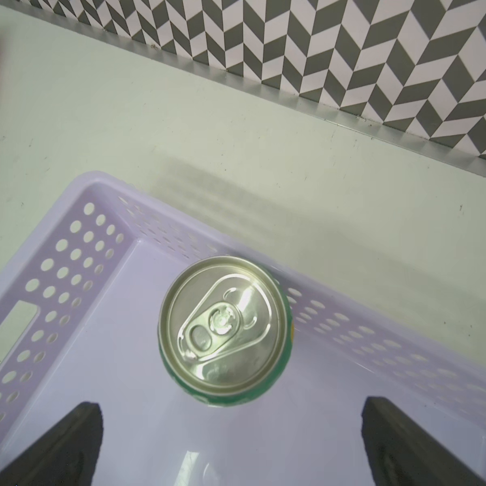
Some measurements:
Question: Quick check: fingertips to the silver-topped can @ (225,318), along the approach axis, how far, in cm? A rough figure will do.
Answer: 3 cm

Question: Check: the lavender basket @ (90,274) lies to the left of the end effector? Yes or no?
Answer: yes

Question: What forward advance puts the fingertips level with the lavender basket @ (90,274), in cm? A rough figure will do.
Answer: 13 cm

